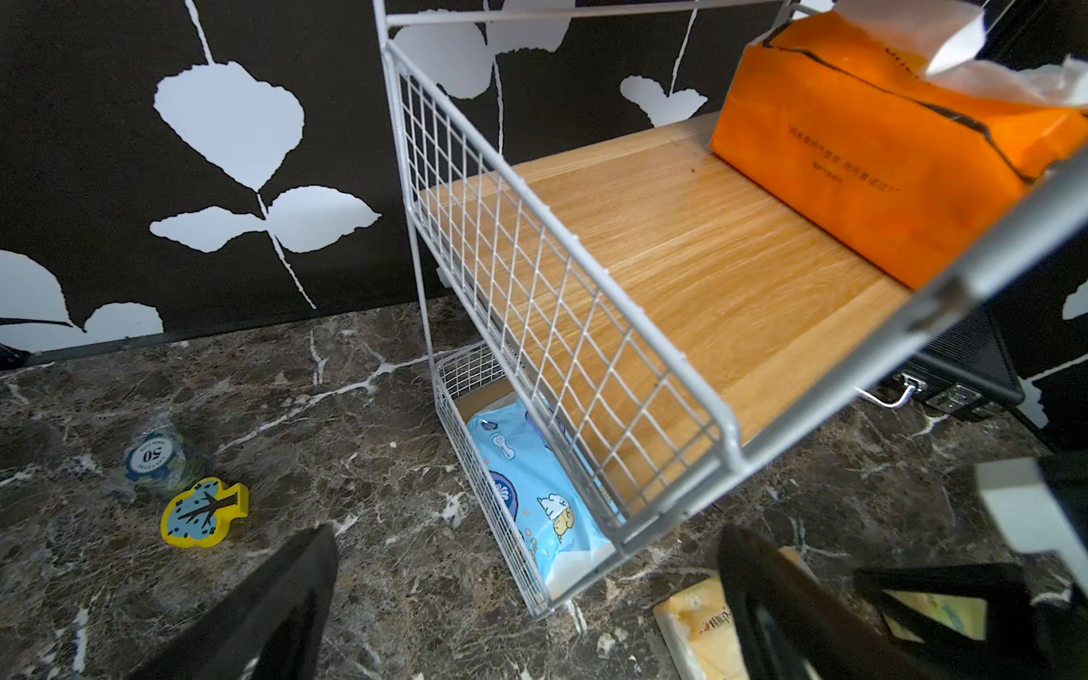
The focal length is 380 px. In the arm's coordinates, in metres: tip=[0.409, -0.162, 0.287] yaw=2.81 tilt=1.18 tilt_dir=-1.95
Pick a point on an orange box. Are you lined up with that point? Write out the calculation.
Orange box: at (901, 161)
Where the gripper would land if it went straight down: (492, 637)
Offset right in the picture ≈ 0.172 m
Offset up in the picture ≈ 0.150 m
Picture right, in the arm's axes = (cos(yaw), sin(yaw)) = (cos(2.81), sin(2.81)) = (-0.946, 0.326)
Picture up, in the arm's axes = (-sin(yaw), cos(yaw)) = (-0.326, -0.946)
Move = offset right · picture right + offset up · picture up = 0.172 · (-0.946, 0.326) + 0.150 · (-0.326, -0.946) = (-0.212, -0.086) m
Goal = tip + move = (0.409, -0.162) + (-0.212, -0.086) = (0.197, -0.248) m
Length of the move = √((-0.212)² + (-0.086)²) = 0.229 m
Lined up (within 0.02 m)? 0.229 ≥ 0.02, so no
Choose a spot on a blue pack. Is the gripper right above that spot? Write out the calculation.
Blue pack: at (568, 546)
Where the gripper would land if it went straight down: (492, 637)
Offset right in the picture ≈ 0.052 m
Offset up in the picture ≈ 0.049 m
Picture right, in the arm's axes = (cos(yaw), sin(yaw)) = (cos(2.81), sin(2.81)) = (-0.946, 0.326)
Picture up, in the arm's axes = (-sin(yaw), cos(yaw)) = (-0.326, -0.946)
Move = offset right · picture right + offset up · picture up = 0.052 · (-0.946, 0.326) + 0.049 · (-0.326, -0.946) = (-0.065, -0.029) m
Goal = tip + move = (0.409, -0.162) + (-0.065, -0.029) = (0.344, -0.191) m
Length of the move = √((-0.065)² + (-0.029)²) = 0.071 m
Lined up (within 0.02 m)? 0.071 ≥ 0.02, so no
